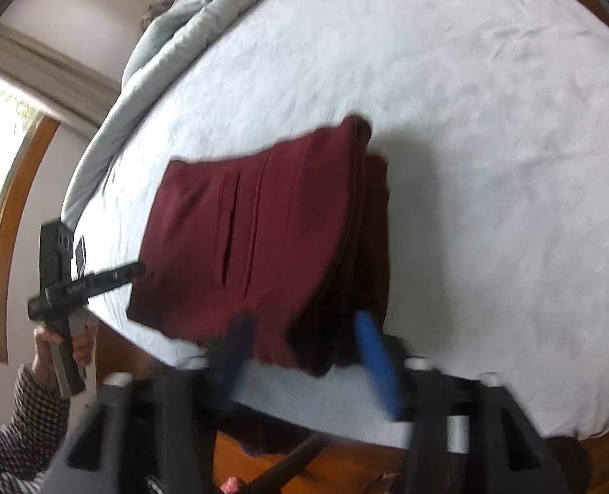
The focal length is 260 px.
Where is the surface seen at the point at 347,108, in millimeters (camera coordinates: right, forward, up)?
(47, 255, 154)

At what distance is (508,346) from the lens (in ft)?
0.430

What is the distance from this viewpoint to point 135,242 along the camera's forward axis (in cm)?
41.8

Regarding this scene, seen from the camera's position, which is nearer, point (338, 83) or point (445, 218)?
point (445, 218)

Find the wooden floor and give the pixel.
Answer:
(347,460)

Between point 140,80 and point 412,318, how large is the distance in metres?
0.936

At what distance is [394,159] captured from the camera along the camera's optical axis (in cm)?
21.3

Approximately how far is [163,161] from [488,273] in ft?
1.821

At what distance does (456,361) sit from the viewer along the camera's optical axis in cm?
14.9

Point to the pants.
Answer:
[271,237]

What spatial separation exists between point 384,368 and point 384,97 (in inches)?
10.38

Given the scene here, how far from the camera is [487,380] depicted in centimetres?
5.9

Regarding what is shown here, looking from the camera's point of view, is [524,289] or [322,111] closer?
[524,289]

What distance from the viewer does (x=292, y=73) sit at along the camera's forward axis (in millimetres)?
332

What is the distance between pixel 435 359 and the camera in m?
0.157

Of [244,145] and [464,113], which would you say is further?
[244,145]

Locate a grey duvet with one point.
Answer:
[166,48]

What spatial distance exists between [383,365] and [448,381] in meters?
0.023

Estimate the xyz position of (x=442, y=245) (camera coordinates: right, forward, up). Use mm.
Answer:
(104, 175, 2)

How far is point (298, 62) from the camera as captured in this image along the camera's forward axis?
340 millimetres
